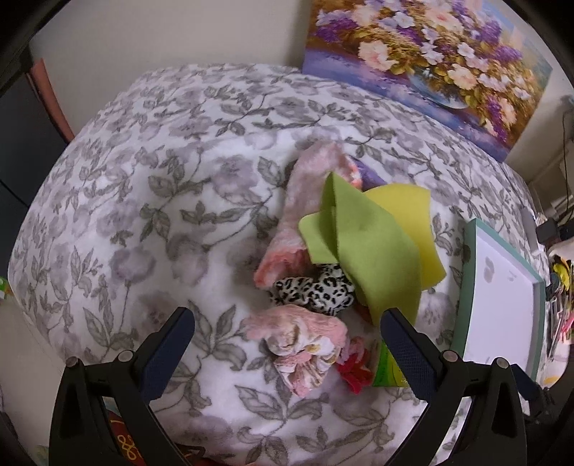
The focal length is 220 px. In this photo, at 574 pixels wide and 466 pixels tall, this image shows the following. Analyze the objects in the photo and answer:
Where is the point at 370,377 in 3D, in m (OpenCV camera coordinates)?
(0.076, 0.120, 0.165)

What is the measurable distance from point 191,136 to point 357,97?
33.0cm

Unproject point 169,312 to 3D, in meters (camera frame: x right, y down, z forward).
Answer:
(-0.117, 0.067, 0.194)

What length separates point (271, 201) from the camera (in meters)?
0.25

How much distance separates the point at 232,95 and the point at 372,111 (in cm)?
26.9

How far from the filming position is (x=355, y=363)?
17.1cm

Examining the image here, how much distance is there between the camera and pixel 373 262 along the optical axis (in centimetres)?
15.9

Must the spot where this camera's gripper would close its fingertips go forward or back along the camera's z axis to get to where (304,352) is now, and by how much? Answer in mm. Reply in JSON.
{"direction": "forward", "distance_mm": 19}

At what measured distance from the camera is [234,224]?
0.771ft

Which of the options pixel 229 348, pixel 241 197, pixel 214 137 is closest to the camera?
pixel 229 348

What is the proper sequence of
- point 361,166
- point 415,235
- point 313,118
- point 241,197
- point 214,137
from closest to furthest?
1. point 415,235
2. point 361,166
3. point 241,197
4. point 214,137
5. point 313,118

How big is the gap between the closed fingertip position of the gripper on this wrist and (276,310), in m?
0.01

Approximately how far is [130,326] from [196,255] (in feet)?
0.37

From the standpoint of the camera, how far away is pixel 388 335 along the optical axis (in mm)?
96

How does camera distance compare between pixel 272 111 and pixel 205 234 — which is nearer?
pixel 205 234

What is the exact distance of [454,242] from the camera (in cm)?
24.8

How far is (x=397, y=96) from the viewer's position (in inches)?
14.49

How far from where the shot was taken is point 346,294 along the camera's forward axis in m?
0.17

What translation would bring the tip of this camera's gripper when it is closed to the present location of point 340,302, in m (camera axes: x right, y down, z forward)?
(0.045, 0.011, 0.043)

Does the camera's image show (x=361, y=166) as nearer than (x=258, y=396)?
No

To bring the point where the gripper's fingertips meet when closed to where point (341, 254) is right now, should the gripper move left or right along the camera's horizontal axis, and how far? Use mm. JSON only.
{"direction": "right", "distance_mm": 42}

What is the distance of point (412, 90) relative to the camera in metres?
0.34

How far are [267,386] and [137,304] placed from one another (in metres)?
0.16

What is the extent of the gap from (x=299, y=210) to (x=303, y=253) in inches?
2.20

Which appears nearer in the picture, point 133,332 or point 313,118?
point 133,332

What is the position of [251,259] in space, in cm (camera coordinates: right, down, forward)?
(-3.5, 1.3, 22.2)

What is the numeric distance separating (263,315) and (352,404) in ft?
0.45
